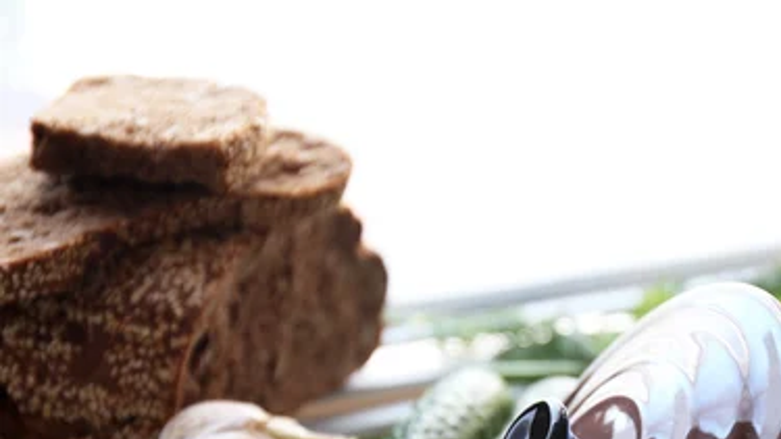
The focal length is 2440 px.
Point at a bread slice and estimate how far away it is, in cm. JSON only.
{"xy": [153, 132], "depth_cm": 82.1}
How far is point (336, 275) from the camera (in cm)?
91.9
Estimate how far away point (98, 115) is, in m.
0.828
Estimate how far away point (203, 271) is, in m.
0.822
